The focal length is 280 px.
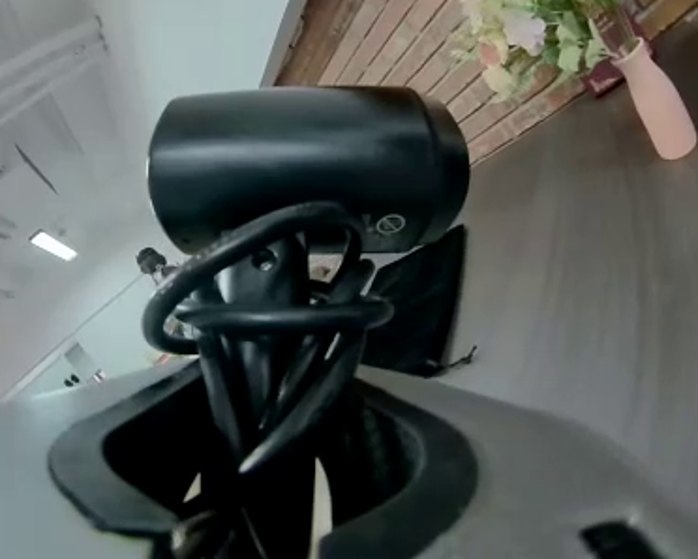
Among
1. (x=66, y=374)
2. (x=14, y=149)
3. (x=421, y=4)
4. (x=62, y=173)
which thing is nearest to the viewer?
(x=421, y=4)

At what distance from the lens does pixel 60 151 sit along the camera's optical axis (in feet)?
5.22

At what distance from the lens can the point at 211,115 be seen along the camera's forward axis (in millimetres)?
83

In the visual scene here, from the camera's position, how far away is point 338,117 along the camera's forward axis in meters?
0.09

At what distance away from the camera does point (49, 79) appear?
794 millimetres

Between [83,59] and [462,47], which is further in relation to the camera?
[83,59]

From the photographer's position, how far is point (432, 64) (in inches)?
24.48

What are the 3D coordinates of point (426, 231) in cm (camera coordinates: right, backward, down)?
(3.2, -11.9, -1.9)

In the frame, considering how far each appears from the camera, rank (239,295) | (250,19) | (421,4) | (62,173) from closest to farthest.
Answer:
(239,295), (421,4), (250,19), (62,173)

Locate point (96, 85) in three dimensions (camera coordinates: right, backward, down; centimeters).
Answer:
(-208.3, -138.5, -162.7)

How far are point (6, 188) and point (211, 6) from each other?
273.4 centimetres

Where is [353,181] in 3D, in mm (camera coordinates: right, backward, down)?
(3, -99, -35)

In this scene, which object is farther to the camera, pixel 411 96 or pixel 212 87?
pixel 212 87

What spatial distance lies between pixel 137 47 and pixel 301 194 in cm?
174.5

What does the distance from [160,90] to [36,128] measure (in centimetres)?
154.0

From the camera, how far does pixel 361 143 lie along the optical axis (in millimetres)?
96

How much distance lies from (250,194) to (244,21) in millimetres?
924

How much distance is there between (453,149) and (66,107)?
2.97 meters

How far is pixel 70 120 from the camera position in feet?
4.71

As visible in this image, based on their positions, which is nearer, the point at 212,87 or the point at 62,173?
the point at 212,87

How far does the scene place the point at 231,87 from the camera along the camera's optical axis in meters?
0.85

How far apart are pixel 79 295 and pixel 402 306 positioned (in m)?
5.00

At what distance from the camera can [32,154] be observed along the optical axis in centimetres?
130.8
